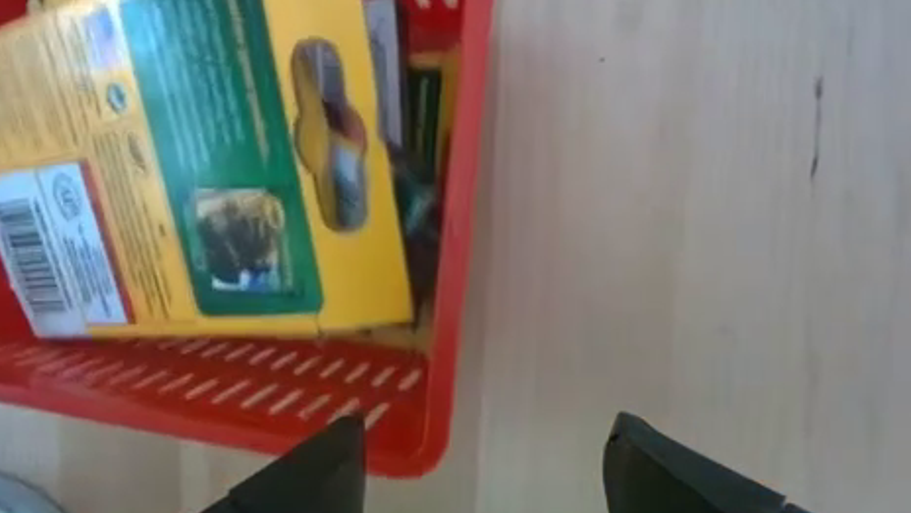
If one arm comes in from the left edge of the photo and another from the right, which arm is farther from the yellow-and-green crayon box at pixel (x=163, y=107), left or right? Right.
Suppose you stand behind the camera facing the same way. Which shoulder, left or right, is the yellow-and-green crayon box at pixel (x=163, y=107) closer to? Left.
